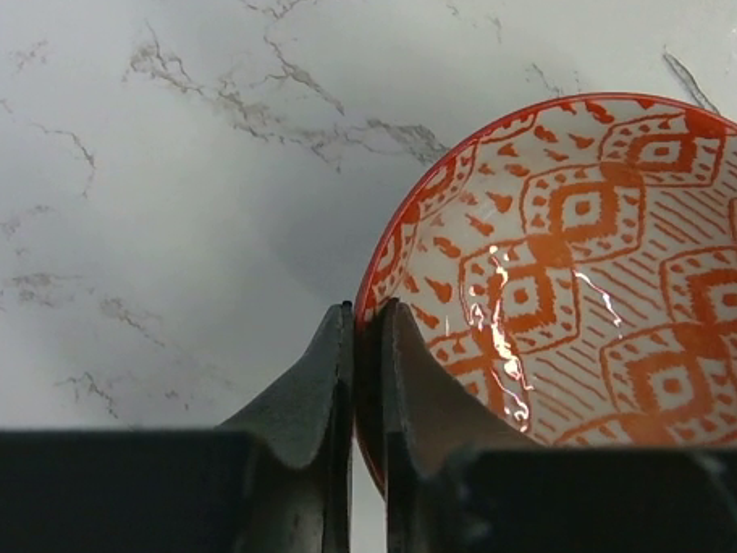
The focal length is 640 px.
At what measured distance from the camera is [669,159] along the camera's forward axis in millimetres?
160

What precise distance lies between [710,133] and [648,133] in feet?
0.046

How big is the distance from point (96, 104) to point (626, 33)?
0.186 meters

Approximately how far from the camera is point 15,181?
214 mm

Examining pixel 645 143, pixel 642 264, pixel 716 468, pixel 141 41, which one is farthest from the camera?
pixel 141 41

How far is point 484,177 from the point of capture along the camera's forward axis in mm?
167

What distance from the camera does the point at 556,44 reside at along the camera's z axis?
0.217 meters

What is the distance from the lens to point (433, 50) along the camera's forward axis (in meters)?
0.216

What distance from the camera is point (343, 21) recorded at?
0.215 metres

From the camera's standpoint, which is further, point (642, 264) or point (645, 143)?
point (642, 264)

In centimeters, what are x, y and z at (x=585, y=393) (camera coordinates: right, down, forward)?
(6.3, 3.4, 18.6)

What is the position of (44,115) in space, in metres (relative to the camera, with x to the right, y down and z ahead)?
(-0.111, -0.055, 0.214)

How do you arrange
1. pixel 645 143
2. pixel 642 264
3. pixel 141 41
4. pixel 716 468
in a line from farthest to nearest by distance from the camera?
1. pixel 141 41
2. pixel 642 264
3. pixel 645 143
4. pixel 716 468

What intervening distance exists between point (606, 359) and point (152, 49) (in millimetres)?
179

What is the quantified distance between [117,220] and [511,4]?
15.6 cm

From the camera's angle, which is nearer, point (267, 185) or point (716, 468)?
point (716, 468)

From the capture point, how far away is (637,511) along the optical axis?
3.3cm

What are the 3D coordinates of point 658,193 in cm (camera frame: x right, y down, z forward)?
(7.9, -2.3, 16.9)

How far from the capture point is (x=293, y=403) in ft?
0.293

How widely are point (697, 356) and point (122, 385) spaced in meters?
0.180

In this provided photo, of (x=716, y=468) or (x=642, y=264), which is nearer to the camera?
(x=716, y=468)

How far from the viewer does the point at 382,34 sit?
0.707ft

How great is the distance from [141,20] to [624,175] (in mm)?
166
